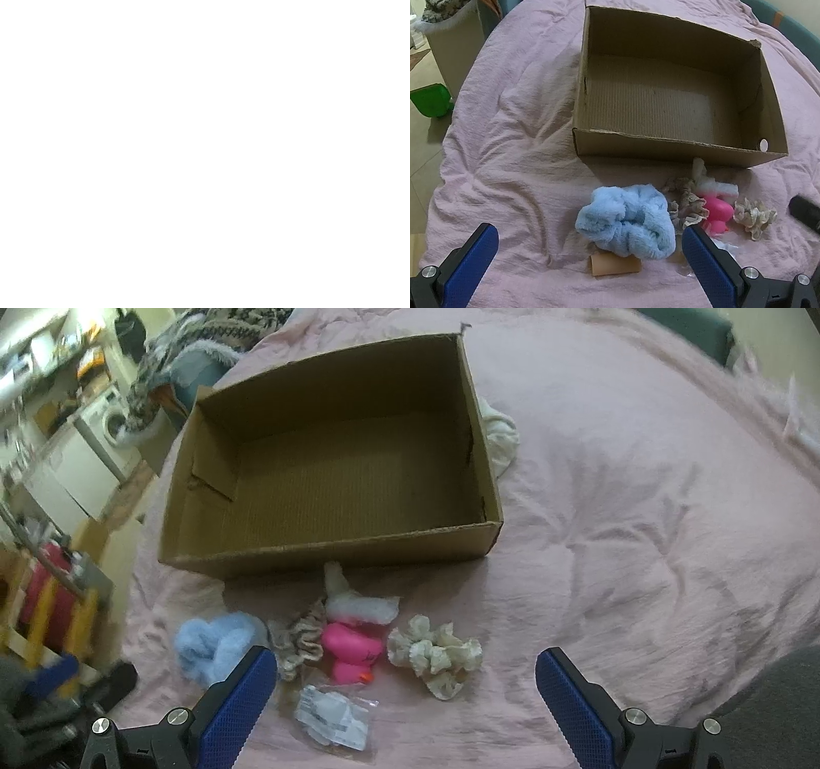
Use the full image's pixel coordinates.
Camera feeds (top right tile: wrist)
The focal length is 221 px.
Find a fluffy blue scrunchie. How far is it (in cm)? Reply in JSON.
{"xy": [627, 226], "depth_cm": 19.7}
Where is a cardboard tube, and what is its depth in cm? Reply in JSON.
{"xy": [616, 266], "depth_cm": 20.1}
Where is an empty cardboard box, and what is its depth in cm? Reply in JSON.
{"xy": [675, 151], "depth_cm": 23.5}
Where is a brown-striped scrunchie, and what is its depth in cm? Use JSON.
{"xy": [687, 205], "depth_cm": 22.4}
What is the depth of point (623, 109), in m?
0.315
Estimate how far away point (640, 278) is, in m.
0.198
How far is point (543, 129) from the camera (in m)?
0.322
